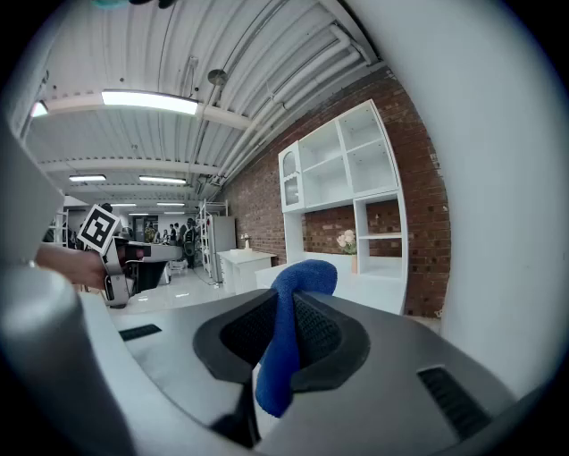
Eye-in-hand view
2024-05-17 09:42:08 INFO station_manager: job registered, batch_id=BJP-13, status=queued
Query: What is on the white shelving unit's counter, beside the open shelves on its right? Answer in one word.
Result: Flowers
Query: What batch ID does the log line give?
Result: The batch ID is BJP-13.
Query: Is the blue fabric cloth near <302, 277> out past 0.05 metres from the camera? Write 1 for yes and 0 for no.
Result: 1
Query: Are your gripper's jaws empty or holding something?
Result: They are holding something.
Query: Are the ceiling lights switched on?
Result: Yes, they are on.
